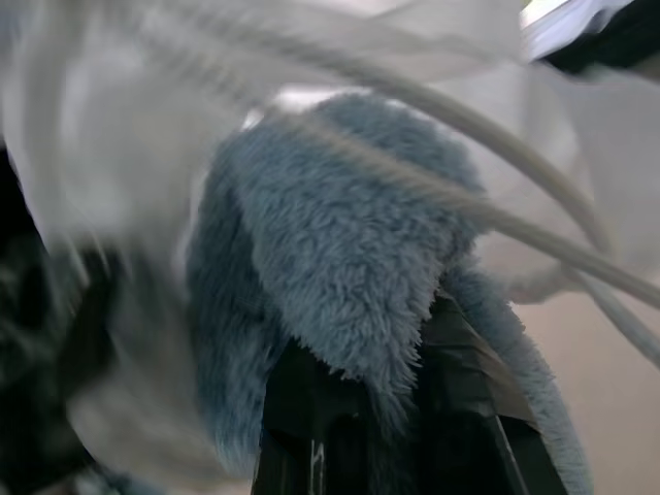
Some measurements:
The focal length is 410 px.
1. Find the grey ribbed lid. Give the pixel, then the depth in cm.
no grey ribbed lid in this image
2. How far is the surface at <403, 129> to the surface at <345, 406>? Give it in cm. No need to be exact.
4
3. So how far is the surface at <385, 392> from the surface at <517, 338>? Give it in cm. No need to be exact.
4
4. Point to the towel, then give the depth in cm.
<340, 258>, 6 centimetres
